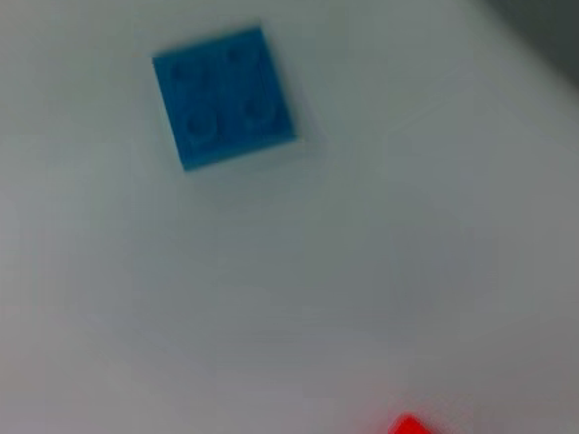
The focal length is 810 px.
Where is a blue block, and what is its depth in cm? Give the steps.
Location: (223, 100)
Edge pixels: (207, 42), (239, 154)
Size in pixels = √((239 - 207)² + (154 - 42)²) = 116 px
True size ≈ 3.3 cm
Distance from the camera = focal length × true size / size in pixels = 810 × 3.3 / 116 = 23.0 cm
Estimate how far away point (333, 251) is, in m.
0.211
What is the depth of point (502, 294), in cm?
20.6
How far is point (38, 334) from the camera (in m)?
0.210
